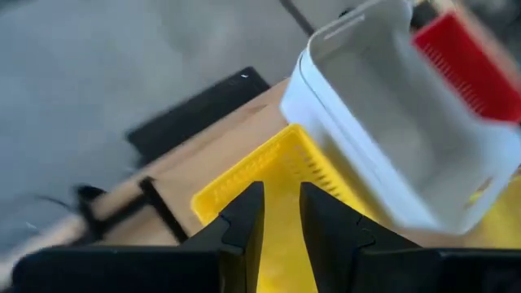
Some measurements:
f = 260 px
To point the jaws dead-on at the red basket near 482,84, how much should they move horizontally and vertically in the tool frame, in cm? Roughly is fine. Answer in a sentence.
Translate 28 cm right and 2 cm up.
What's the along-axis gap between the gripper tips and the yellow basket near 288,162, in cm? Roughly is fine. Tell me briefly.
Close to 16 cm.
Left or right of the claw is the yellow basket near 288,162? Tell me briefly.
Right!
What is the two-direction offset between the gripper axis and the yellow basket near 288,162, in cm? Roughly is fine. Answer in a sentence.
It's 2 cm right and 5 cm down in the gripper's frame.
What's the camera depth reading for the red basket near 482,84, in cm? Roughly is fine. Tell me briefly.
Roughly 34 cm.
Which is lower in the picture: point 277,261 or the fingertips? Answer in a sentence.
In the picture, point 277,261 appears lower than the fingertips.
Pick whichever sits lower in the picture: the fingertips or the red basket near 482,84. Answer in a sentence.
The fingertips are lower in the picture.
